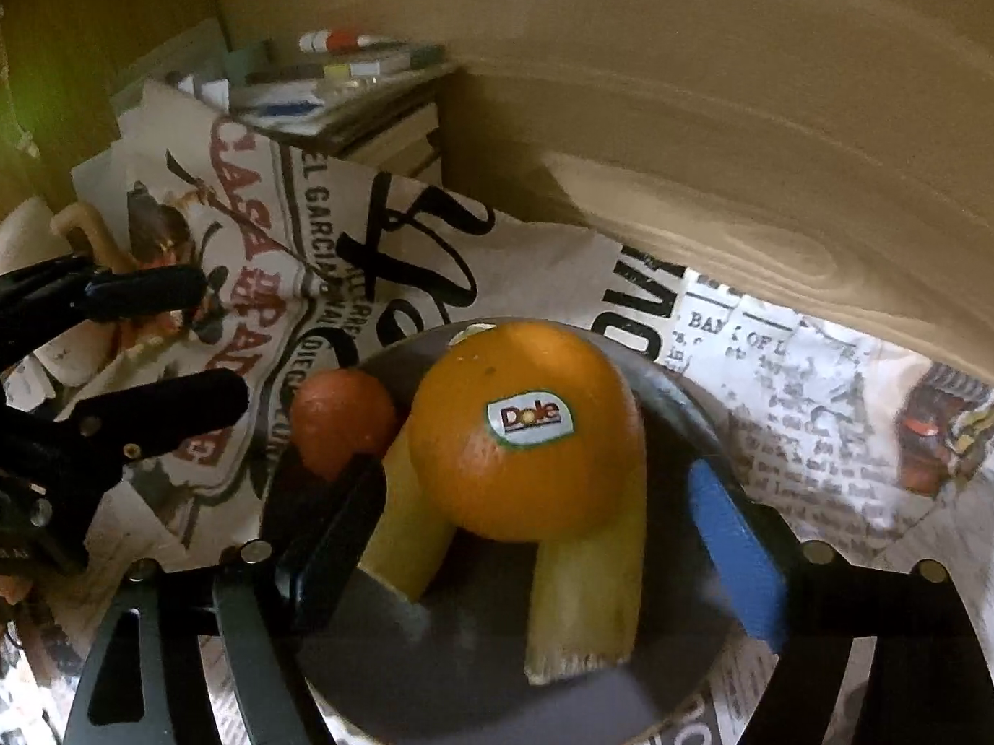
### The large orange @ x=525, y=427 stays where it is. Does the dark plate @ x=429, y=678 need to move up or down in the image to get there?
Up.

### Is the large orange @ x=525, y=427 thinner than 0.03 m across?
No.

